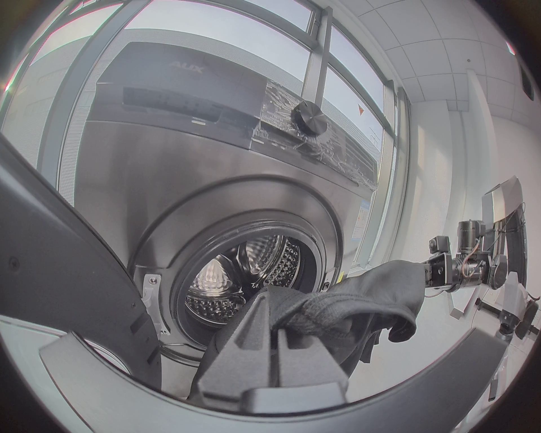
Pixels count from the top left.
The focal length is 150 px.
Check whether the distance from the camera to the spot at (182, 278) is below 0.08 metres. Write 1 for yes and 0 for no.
0
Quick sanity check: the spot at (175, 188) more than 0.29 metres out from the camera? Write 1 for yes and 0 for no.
0
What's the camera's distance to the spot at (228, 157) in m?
0.169
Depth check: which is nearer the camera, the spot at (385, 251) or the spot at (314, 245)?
spot at (314, 245)
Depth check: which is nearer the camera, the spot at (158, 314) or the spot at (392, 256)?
spot at (158, 314)
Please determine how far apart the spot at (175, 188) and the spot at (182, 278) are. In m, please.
0.123
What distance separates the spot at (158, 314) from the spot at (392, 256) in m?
2.555
